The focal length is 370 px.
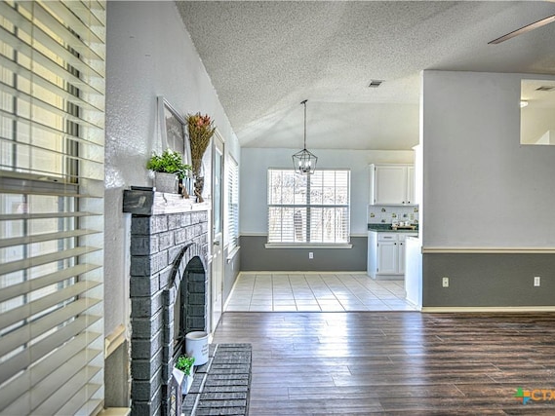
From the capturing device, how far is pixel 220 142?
456 cm

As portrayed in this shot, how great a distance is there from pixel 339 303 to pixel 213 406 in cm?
337

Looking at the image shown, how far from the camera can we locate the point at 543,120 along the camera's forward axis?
249 inches

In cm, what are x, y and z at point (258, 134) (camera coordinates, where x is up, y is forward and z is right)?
(140, 715, -35)

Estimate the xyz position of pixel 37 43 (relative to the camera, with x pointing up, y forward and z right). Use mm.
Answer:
(400, 916, -582)

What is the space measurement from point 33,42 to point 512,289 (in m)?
5.61

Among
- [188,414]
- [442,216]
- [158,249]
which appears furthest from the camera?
[442,216]

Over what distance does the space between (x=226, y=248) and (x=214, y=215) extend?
1490mm

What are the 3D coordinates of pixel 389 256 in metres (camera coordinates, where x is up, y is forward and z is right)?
(-0.93, 7.08, 2.14)

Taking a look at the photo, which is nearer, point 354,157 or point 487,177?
point 487,177

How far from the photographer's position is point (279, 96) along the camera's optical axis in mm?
5028

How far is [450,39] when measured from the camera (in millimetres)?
3850

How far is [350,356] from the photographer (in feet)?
11.1

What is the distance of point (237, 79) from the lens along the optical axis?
12.9ft

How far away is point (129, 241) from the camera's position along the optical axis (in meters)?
1.59

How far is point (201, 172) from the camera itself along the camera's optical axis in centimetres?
308

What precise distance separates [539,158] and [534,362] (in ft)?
9.43

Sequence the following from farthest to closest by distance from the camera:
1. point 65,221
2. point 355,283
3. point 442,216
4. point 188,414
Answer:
point 355,283 → point 442,216 → point 188,414 → point 65,221

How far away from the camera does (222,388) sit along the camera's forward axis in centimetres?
234

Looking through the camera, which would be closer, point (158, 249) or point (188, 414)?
point (158, 249)

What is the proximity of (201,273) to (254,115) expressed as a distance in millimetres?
3387

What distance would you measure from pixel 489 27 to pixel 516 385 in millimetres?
3256

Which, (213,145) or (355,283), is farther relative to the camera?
(355,283)
